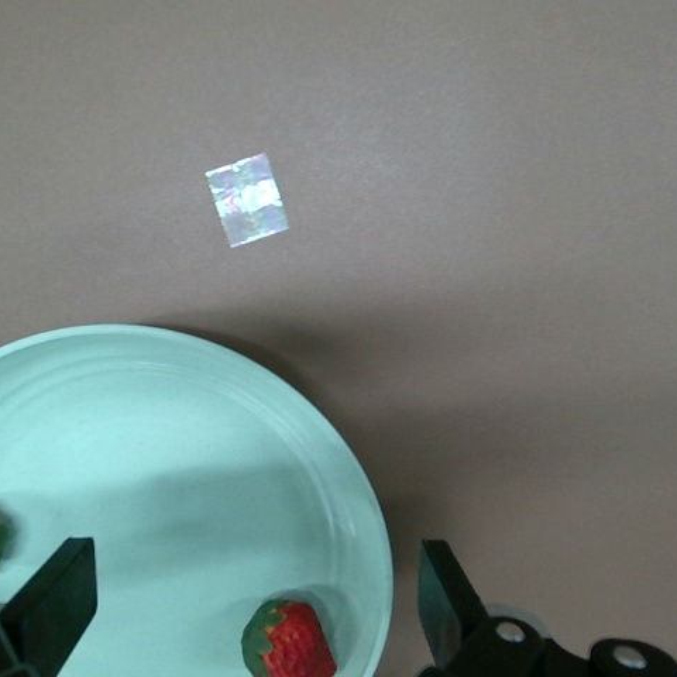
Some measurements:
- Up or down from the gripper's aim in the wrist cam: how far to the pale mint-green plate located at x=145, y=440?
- up: 1.9 cm
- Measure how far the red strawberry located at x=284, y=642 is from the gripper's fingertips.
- 6.4 cm
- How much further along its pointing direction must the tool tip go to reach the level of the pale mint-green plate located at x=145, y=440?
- 5.5 cm
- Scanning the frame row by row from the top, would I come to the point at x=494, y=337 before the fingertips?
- yes
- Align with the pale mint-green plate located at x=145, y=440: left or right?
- left
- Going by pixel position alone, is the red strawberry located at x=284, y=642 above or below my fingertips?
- below
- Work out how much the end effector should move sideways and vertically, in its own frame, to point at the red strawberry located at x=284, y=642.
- right: 0.7 cm; down: 5.3 cm
